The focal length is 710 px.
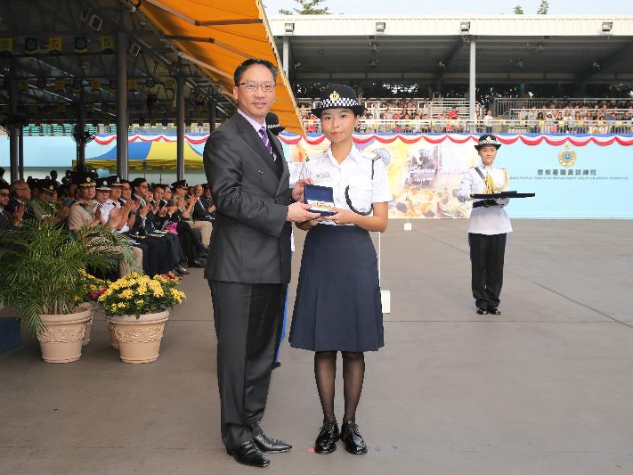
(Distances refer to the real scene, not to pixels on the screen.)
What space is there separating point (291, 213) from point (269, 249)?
236mm

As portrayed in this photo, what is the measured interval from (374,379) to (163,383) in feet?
4.63

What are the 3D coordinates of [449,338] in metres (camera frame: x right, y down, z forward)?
(1.17, 0.89, 6.23)

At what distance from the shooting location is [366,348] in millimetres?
3431

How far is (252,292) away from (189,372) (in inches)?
73.3

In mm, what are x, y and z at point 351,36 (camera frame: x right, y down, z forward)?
(1534, -8836, 31272)

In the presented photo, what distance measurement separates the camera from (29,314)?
492 centimetres

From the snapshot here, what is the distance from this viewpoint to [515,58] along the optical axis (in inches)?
1367

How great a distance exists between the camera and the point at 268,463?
11.0 ft

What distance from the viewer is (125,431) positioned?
12.3 feet

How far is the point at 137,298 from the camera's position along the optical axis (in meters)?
5.11

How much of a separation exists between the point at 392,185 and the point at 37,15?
48.7 ft

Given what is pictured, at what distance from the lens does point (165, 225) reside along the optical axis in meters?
10.2

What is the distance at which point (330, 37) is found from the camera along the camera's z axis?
3143 cm

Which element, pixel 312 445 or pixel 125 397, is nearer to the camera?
pixel 312 445

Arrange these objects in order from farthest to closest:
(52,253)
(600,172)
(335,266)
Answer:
1. (600,172)
2. (52,253)
3. (335,266)

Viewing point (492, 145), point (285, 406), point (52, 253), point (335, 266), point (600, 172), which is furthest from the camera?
point (600, 172)

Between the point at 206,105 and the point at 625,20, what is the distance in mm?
18680

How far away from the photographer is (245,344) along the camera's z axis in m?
3.35

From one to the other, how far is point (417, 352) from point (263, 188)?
9.35ft

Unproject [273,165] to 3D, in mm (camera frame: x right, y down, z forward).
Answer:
(-201, -340, 3349)

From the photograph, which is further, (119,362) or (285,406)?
(119,362)

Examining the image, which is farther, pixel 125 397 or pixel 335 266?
pixel 125 397
